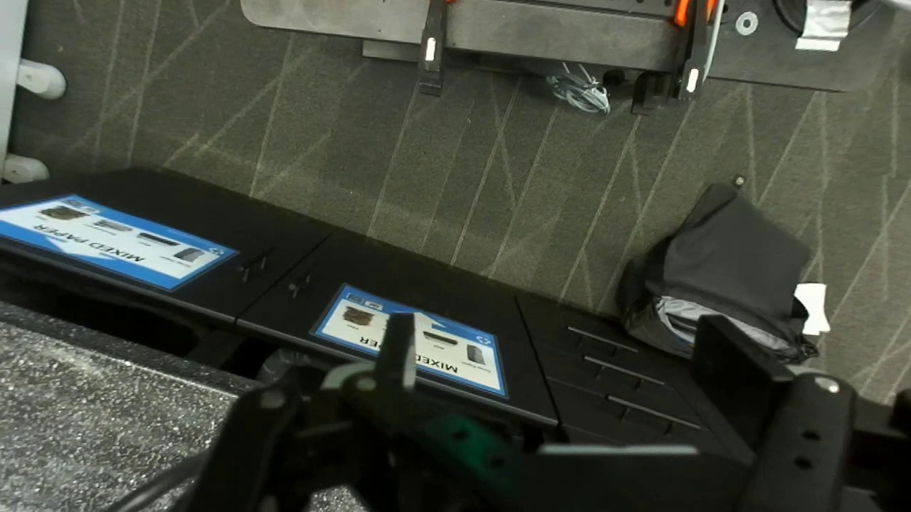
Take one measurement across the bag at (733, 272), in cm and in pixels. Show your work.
Real span ≈ 44.0 cm
Edge pixels: (626, 267), (800, 276)
Span in the image = √((800 - 626)² + (276 - 267)²) = 174 px
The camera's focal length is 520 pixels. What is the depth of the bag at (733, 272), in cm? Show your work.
Distance from the camera = focal length · real span / span in the image = 520 · 44.0 / 174 = 131.5 cm
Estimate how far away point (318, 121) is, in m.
1.27
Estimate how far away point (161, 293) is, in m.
0.68
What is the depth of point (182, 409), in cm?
51.1
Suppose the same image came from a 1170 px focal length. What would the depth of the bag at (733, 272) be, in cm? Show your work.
Distance from the camera = focal length · real span / span in the image = 1170 · 44.0 / 174 = 295.9 cm
